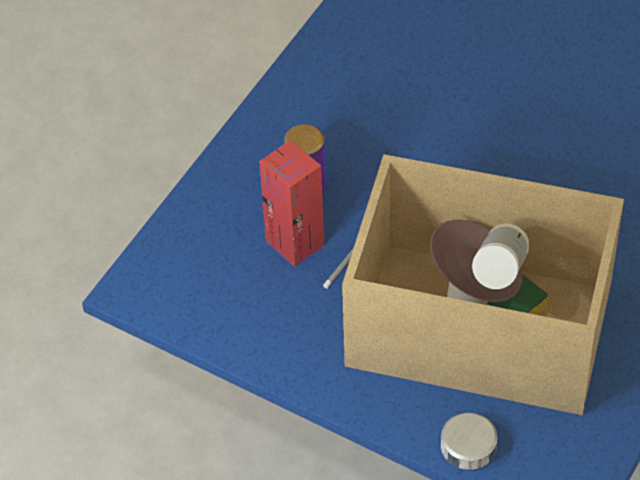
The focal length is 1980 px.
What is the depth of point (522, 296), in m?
3.16
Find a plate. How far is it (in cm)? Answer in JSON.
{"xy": [460, 255], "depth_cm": 310.5}
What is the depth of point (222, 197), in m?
3.35
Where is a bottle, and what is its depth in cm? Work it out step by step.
Pixel: (501, 256)
Endpoints: (482, 245), (520, 267)
Size in the image = sqrt((520 - 482)**2 + (267 - 245)**2) = 44 px
Physical size ~ 6.6 cm
Distance from the camera = focal length * physical size / size in the image = 1980 * 6.6 / 44 = 297.0 cm
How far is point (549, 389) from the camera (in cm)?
303.1
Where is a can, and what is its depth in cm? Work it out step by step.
Pixel: (469, 441)
Endpoints: (469, 413), (469, 469)
Size in the image = 469 - 413 = 56 px
Physical size ~ 8.8 cm
Distance from the camera = focal length * physical size / size in the image = 1980 * 8.8 / 56 = 311.1 cm
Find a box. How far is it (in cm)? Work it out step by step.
Pixel: (292, 202)
Endpoints: (263, 205), (321, 201)
Size in the image = sqrt((321 - 263)**2 + (205 - 201)**2) = 58 px
Physical size ~ 9.8 cm
Distance from the camera = focal length * physical size / size in the image = 1980 * 9.8 / 58 = 334.6 cm
